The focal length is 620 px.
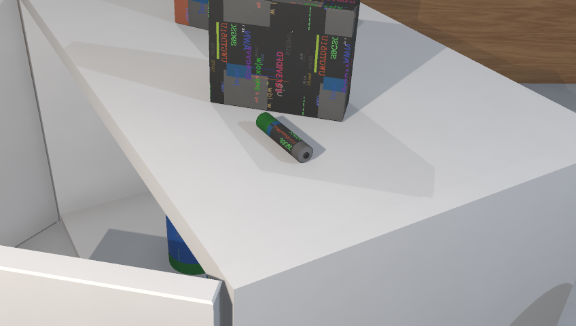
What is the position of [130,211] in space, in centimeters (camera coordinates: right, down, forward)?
(-18.3, 5.7, 72.7)

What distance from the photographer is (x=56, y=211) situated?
0.718 meters

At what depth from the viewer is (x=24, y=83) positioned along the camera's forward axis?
2.044ft

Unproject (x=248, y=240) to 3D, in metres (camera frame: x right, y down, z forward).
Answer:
(-0.018, 0.035, 0.282)

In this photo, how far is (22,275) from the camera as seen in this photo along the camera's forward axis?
0.260m

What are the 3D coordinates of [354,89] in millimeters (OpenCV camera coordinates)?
(45, -49, 418)

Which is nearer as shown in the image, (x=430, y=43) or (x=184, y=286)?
(x=184, y=286)

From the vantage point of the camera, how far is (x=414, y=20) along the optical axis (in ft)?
3.410

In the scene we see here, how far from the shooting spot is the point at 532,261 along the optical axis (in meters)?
0.385

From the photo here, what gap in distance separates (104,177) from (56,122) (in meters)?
0.093

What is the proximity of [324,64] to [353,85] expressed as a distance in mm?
67

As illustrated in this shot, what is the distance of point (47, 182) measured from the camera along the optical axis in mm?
693

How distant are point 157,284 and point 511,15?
949 mm

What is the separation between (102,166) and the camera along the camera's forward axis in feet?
2.338

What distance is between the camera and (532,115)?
1.312 ft

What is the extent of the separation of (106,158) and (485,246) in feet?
1.593

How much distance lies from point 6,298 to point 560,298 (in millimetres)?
356

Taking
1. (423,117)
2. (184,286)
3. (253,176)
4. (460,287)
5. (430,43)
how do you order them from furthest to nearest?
(430,43) → (423,117) → (460,287) → (253,176) → (184,286)

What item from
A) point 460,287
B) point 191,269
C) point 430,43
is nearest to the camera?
point 460,287

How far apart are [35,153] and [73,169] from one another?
0.047 meters

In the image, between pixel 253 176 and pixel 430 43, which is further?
pixel 430 43

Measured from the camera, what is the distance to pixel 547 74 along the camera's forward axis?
1.115m
